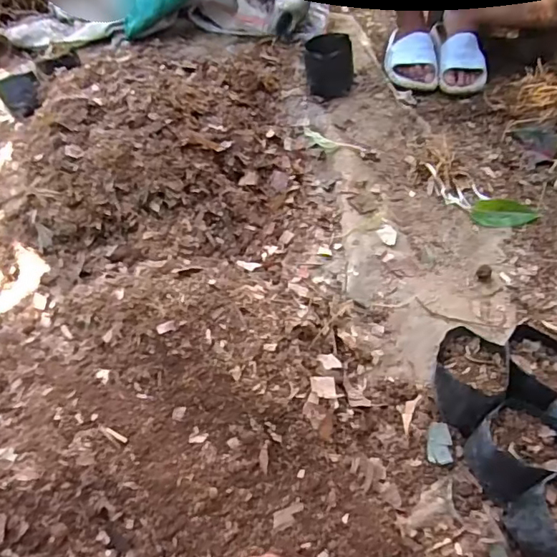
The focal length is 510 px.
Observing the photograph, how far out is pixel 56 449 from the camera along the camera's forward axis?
2.116 feet

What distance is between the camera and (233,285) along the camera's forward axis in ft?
2.644

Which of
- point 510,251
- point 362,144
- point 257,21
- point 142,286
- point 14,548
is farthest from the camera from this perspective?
point 257,21

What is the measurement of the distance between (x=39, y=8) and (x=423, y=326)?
1.627 m

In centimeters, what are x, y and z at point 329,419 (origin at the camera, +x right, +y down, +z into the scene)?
(6.9, 19.1, 69.0)

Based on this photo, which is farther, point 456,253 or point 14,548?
point 456,253

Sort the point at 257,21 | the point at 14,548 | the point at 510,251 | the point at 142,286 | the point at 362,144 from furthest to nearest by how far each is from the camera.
the point at 257,21
the point at 362,144
the point at 510,251
the point at 142,286
the point at 14,548

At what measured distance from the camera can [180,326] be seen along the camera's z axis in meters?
0.722

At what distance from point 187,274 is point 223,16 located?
1038mm

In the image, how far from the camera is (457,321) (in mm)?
822

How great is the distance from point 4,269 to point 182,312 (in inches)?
17.10

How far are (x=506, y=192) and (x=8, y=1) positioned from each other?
1.599m

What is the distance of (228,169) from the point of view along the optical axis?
1007 millimetres

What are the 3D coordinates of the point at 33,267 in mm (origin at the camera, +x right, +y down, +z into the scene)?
(-455, -21, 947)

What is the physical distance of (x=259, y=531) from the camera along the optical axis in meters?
0.641

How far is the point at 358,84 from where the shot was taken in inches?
50.30

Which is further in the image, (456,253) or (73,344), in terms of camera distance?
(456,253)

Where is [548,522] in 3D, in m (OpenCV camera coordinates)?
(0.294, 0.266, 0.555)

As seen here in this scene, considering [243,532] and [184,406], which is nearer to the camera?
[243,532]

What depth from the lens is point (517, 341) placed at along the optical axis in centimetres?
70.5

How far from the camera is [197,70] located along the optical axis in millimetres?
1252

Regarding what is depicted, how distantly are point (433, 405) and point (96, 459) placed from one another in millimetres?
459

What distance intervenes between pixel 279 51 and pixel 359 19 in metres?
0.277
